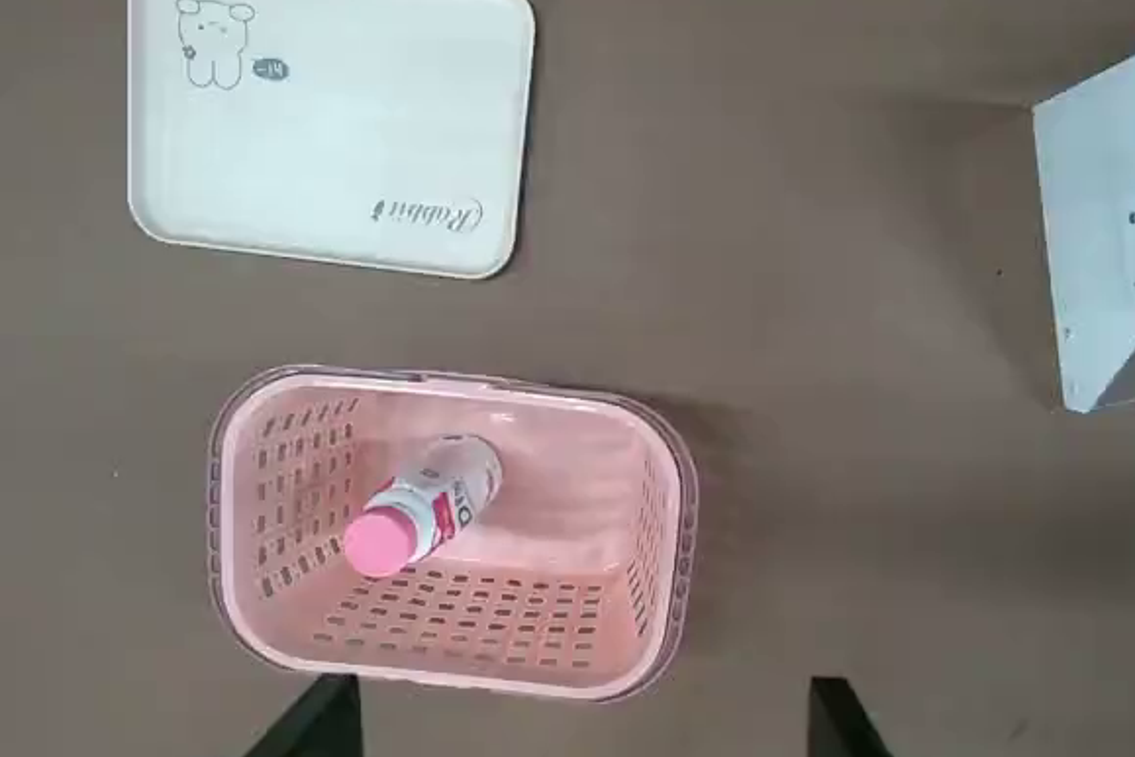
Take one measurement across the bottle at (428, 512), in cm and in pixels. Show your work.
Actual span ≈ 5.3 cm
Edge pixels: (392, 476), (452, 536)
Span in pixels = √((452 - 392)² + (536 - 476)²) = 85 px
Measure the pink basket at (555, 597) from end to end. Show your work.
Actual span ≈ 29.9 cm
Edge pixels: (210, 505), (691, 556)
Span in pixels = √((691 - 210)² + (556 - 505)²) = 484 px
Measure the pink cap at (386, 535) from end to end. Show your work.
Actual span ≈ 4.2 cm
Edge pixels: (354, 568), (406, 515)
Span in pixels = √((406 - 354)² + (568 - 515)²) = 74 px
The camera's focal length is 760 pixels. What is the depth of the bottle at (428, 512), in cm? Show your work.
Distance = focal length · actual span / span in pixels = 760 · 5.3 / 85 = 47.4 cm
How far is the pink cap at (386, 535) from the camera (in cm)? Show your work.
Distance = focal length · actual span / span in pixels = 760 · 4.2 / 74 = 43.1 cm
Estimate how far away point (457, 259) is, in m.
0.606
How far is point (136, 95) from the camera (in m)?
0.589
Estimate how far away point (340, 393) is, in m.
0.566
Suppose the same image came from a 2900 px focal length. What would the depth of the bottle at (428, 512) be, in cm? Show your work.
Distance = focal length · actual span / span in pixels = 2900 · 5.3 / 85 = 180.8 cm
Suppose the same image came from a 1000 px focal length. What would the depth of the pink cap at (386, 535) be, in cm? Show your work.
Distance = focal length · actual span / span in pixels = 1000 · 4.2 / 74 = 56.8 cm
